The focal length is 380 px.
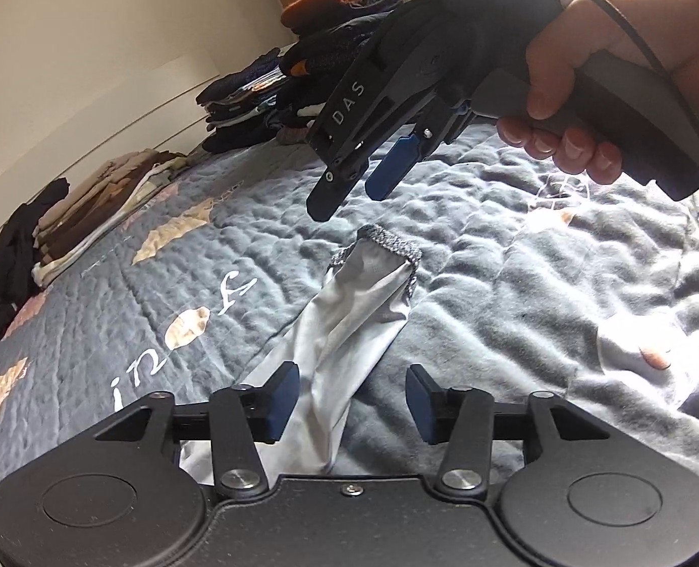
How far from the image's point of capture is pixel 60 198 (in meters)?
1.03

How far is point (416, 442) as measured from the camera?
0.17 m

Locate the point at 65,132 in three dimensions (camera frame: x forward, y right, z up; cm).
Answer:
(121.1, -125.3, 66.3)

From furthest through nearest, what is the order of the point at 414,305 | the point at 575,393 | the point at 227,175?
1. the point at 227,175
2. the point at 414,305
3. the point at 575,393

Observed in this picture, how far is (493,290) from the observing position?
0.23 meters

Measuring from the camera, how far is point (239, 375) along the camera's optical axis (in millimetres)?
271

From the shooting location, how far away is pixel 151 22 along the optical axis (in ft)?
4.40

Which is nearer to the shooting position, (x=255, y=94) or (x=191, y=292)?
(x=191, y=292)

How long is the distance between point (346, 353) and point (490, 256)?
0.12 metres

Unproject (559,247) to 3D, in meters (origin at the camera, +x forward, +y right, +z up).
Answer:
(0.232, 0.146, 0.025)

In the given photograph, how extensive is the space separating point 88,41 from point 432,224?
1.90m

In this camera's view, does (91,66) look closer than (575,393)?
No

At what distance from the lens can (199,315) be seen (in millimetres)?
370

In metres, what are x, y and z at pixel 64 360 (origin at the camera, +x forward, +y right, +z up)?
(0.434, -0.422, -0.114)

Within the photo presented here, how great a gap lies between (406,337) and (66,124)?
5.810ft

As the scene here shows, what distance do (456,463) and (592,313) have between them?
169 mm

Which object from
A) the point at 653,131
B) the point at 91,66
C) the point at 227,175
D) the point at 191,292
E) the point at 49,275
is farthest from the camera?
the point at 91,66

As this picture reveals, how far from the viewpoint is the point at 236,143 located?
3.833 ft

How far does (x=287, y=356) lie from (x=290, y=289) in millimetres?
92

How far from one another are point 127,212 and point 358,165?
123.2 centimetres

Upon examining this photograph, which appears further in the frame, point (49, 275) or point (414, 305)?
point (49, 275)

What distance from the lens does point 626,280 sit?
0.632 feet

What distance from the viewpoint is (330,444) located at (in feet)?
0.60
